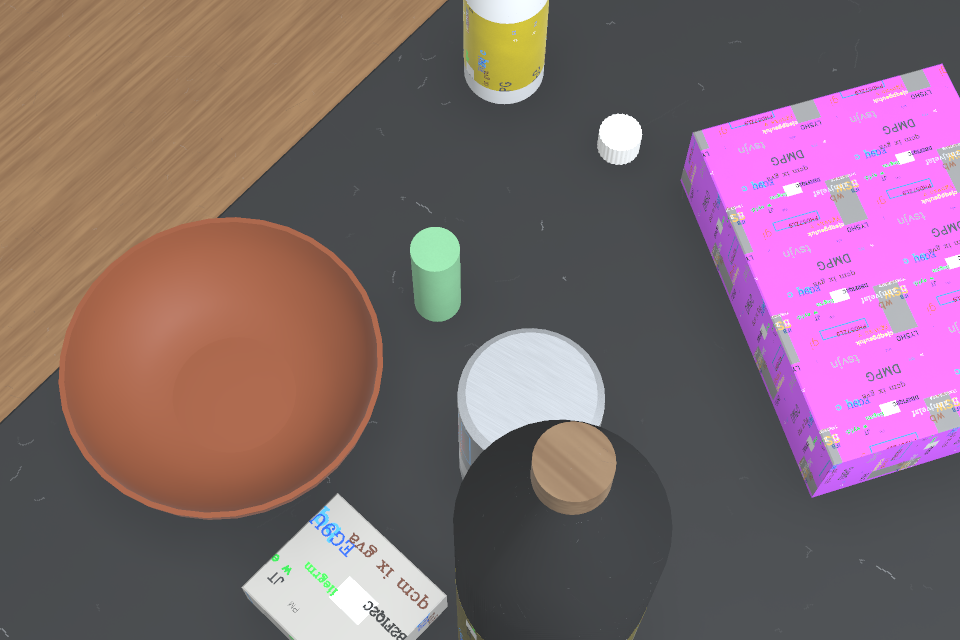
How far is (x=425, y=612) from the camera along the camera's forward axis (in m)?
0.819

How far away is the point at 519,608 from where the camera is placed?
606mm

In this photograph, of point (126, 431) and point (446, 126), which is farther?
point (446, 126)

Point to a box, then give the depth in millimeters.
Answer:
[344,583], 825 millimeters

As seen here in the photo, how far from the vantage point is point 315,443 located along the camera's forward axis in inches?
34.33

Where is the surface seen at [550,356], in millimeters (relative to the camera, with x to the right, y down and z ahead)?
(36, 18, 787)

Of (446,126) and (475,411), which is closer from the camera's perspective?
(475,411)

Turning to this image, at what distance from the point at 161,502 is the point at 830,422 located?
35.8 centimetres

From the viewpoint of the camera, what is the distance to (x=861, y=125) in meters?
0.900

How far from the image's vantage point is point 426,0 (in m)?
2.002

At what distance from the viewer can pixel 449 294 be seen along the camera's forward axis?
88.5cm

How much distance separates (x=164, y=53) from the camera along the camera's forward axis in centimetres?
197.0

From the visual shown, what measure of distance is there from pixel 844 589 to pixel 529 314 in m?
0.236

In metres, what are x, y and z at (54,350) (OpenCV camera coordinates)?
(-0.492, 0.035, 1.809)

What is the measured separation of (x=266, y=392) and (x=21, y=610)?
0.178m

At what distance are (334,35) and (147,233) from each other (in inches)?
13.87

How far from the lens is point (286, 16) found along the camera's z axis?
6.536 feet

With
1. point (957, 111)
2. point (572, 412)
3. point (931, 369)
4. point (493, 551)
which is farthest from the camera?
point (957, 111)
